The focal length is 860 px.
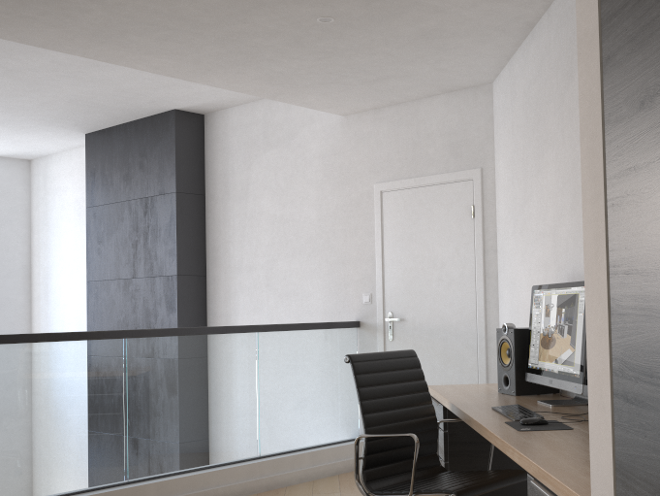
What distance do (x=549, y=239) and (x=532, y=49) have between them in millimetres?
1084

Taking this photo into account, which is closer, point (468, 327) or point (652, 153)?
point (652, 153)

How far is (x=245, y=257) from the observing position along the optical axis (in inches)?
297

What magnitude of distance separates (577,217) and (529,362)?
727 millimetres

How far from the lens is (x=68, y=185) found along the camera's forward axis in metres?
9.68

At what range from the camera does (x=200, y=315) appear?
7.83 m

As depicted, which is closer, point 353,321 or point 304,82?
point 304,82

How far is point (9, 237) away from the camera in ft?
33.0

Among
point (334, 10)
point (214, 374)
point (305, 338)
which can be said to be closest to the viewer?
point (334, 10)

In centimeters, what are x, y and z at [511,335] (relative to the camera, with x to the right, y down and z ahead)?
(89, 43, 415)

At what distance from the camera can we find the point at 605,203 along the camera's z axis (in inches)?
67.6

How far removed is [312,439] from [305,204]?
193 centimetres

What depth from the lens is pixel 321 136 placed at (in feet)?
22.8

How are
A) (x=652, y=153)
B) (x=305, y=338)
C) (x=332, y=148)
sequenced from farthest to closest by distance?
(x=332, y=148)
(x=305, y=338)
(x=652, y=153)

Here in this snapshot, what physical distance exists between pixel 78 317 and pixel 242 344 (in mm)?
4246

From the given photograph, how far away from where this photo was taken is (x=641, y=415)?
1531 mm

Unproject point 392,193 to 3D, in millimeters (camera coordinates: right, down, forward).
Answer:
(470, -402, 6380)

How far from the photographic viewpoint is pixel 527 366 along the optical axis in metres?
4.07

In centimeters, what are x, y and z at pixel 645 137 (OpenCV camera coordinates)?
(56, -20, 150)

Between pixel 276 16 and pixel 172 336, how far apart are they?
6.73ft

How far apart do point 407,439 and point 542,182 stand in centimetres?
160

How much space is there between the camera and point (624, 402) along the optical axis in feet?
5.31

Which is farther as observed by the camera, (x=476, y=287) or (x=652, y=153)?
(x=476, y=287)
